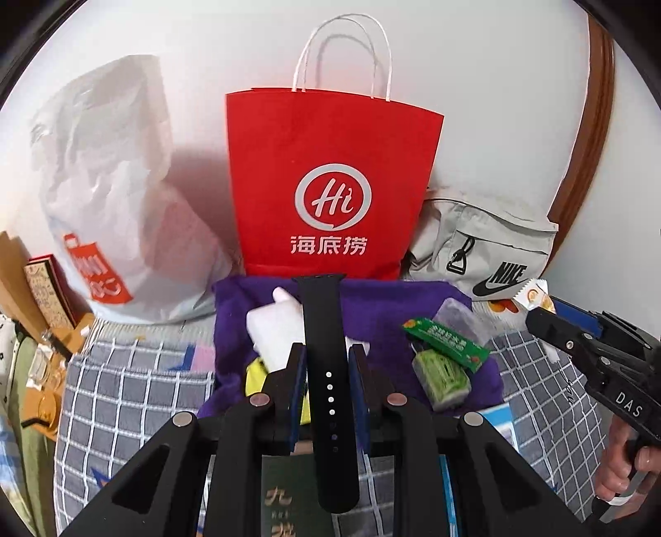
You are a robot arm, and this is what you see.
[request] Range to the black watch strap located at [328, 384]?
(A) 11.6 centimetres (B) 5.8 centimetres (C) 2.9 centimetres
[reply] A
[request] How far away from the viewer does the bedspread located at [124, 396] sit?
(A) 21.9 centimetres (B) 13.1 centimetres (C) 7.8 centimetres
[reply] A
[request] What's the depth of the dark green booklet located at [289, 495] in this frame?
(A) 14.6 centimetres (B) 2.9 centimetres (C) 8.5 centimetres (D) 5.0 centimetres
[reply] A
[request] The purple towel located at [384, 301] is how far from the camera?
(A) 22.5 centimetres (B) 36.5 centimetres
[reply] B
[request] What's the distance to the red paper bag located at [330, 186] from the camera position?
(A) 12.0 centimetres (B) 25.8 centimetres
[reply] B
[request] Depth to the white plastic shopping bag located at [120, 198], please.
(A) 15.5 centimetres (B) 6.9 centimetres (C) 10.4 centimetres (D) 23.3 centimetres
[reply] A
[request] What depth does the camera see the point at [479, 387] at?
(A) 26.1 centimetres (B) 9.0 centimetres (C) 15.3 centimetres (D) 44.2 centimetres
[reply] A
